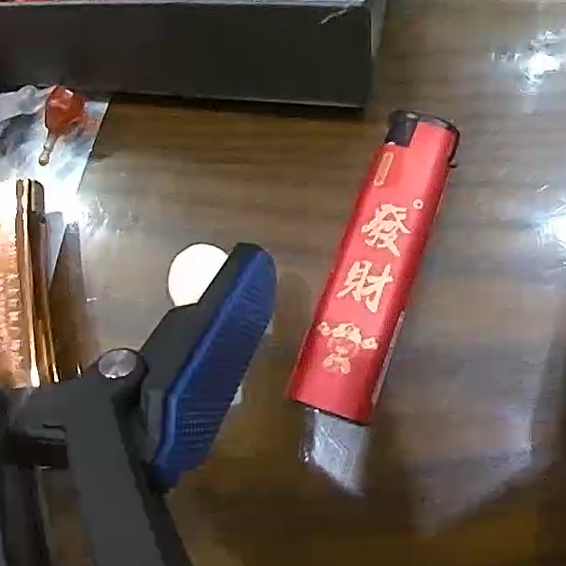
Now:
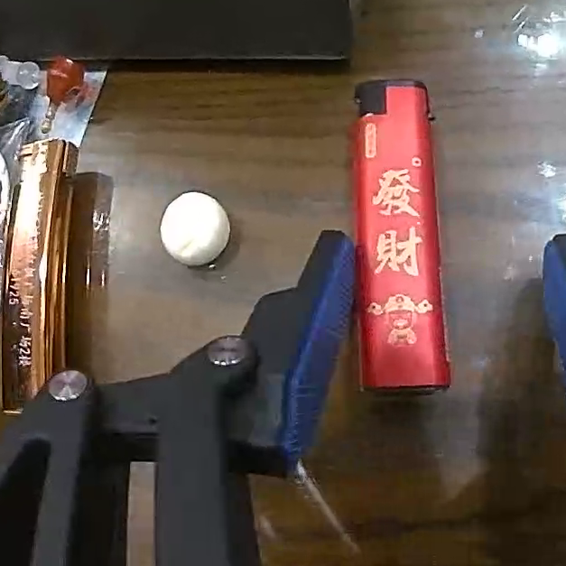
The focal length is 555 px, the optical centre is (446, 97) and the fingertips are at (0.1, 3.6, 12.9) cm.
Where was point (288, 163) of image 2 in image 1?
[297, 214]
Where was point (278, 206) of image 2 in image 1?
[287, 258]
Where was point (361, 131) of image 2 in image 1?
[374, 167]
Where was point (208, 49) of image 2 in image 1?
[219, 89]
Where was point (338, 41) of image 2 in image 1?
[356, 90]
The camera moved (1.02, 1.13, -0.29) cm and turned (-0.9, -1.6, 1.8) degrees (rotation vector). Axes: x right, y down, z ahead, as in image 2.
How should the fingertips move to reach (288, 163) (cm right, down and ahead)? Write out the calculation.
In image 1: (297, 214)
Lens distortion: small
Without the rotation = (297, 214) rotated by (0.9, 1.6, -1.8) degrees = (318, 208)
Parallax in y = 208 - 163 = 45 px
Pixels from centre = 208 - 97 = 111 px
Depth = (focal length × move down - pixels from centre × move ahead) / parallax = (555 × 1.13 - 111 × (-0.29)) / 45 = (627.15 - (-32.19)) / 45 = 659.34 / 45 = 14.7 cm
Right of the camera ≈ -4.3 cm
Down from the camera ≈ 1.8 cm
From the fingertips = (right, down, depth) - fingertips = (-4.3, 1.8, 14.7) - (0.1, 3.6, 12.9) = (-4.4, -1.8, 1.8) cm
If I closed now, would that point be between the fingertips? no
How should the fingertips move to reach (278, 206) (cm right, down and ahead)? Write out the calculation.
In image 1: (287, 258)
Lens distortion: too large to triangulate
Depth by eye ≈ 14.0 cm
Right of the camera ≈ -4.4 cm
Down from the camera ≈ 2.9 cm
From the fingertips = (right, down, depth) - fingertips = (-4.4, 2.9, 14.0) - (0.1, 3.6, 12.9) = (-4.5, -0.7, 1.1) cm
If I closed now, would that point be between the fingertips? maybe
